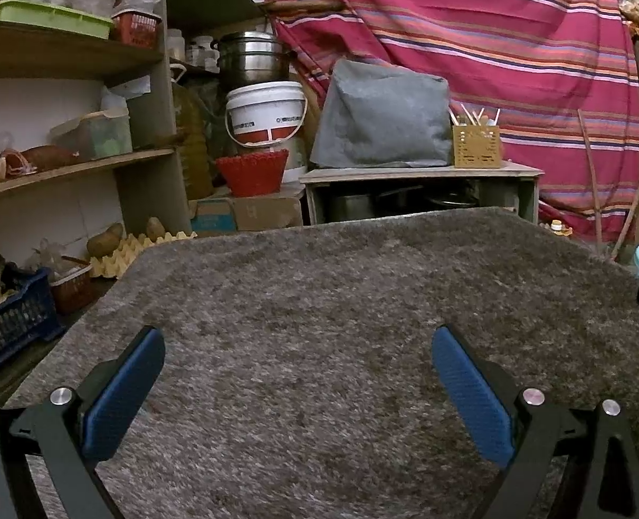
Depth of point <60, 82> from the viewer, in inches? 23.2 in
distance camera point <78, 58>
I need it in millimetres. 526 mm
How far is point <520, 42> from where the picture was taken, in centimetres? 98.2 cm
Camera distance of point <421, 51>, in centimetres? 107.3 cm
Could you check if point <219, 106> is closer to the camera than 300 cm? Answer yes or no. yes
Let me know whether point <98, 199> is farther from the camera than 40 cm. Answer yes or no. yes
